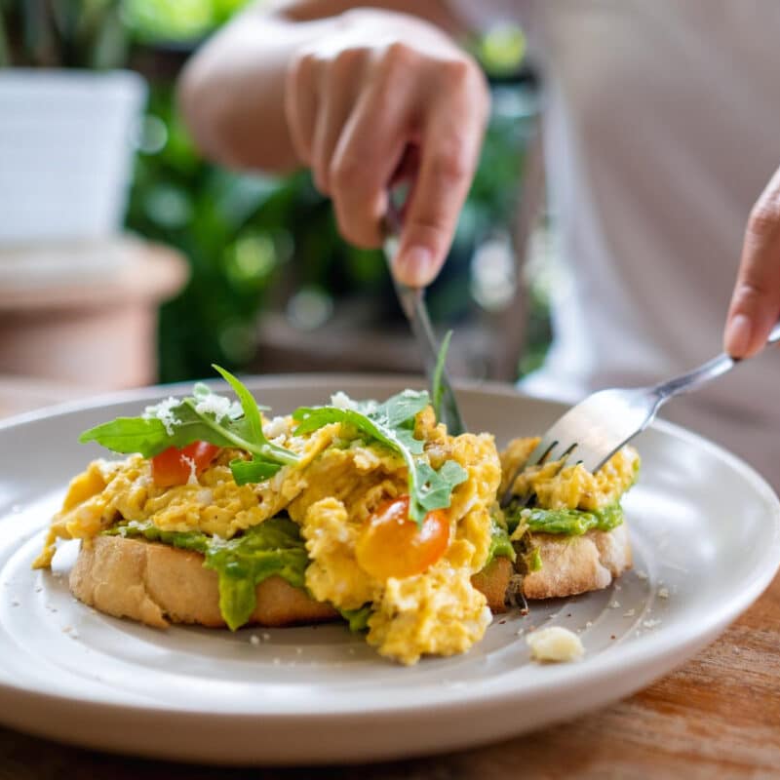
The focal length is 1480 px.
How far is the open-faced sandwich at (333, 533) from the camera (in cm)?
38.4
